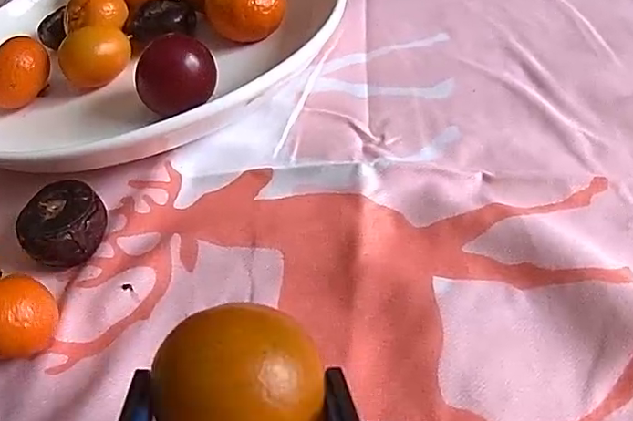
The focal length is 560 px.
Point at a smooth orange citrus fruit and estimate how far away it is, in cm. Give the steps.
Position in the image: (237, 374)
Edge pixels: (151, 395), (323, 395)
Size in pixels = 323 − 151 = 172 px
Physical size ≈ 3.4 cm
Depth = focal length × physical size / size in pixels = 560 × 3.4 / 172 = 11.1 cm
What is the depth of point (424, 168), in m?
0.220
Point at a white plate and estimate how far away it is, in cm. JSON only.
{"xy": [65, 132], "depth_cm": 28.1}
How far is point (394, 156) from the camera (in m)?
0.229
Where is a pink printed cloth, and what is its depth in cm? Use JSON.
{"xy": [571, 255], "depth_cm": 17.5}
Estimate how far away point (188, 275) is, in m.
0.210
